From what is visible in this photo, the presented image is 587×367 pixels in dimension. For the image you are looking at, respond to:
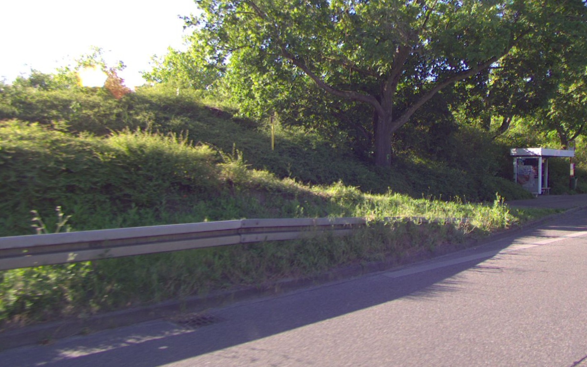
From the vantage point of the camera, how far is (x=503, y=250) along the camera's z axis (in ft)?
29.2

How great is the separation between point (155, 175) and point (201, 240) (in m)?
2.03

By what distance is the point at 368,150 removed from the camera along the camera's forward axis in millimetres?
16828

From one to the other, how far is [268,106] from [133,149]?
28.8 ft

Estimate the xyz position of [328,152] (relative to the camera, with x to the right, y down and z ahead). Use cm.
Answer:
(110, -95, 1474)

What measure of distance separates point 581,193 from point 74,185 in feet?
84.8

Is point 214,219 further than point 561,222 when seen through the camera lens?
No

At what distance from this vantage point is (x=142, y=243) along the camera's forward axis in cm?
548

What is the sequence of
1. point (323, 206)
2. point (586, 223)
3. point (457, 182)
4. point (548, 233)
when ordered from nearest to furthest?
point (323, 206), point (548, 233), point (586, 223), point (457, 182)

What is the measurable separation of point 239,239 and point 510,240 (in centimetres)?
676

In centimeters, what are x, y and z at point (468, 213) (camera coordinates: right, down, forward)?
(433, 71, 1146)

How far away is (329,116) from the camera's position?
15862mm

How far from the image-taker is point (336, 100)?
16350 mm

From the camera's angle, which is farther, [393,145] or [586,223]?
[393,145]

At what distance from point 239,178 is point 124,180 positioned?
2204 mm

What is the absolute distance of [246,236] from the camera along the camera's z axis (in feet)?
21.0

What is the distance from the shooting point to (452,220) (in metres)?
10.0

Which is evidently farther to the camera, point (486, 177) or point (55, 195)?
point (486, 177)

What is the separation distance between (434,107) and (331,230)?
41.8ft

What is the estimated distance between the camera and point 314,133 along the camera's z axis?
14.8m

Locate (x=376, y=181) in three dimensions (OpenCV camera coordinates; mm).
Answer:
(2688, -55, 15085)

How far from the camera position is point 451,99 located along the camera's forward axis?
18730 millimetres

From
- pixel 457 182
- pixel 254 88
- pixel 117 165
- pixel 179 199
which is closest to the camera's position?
pixel 117 165
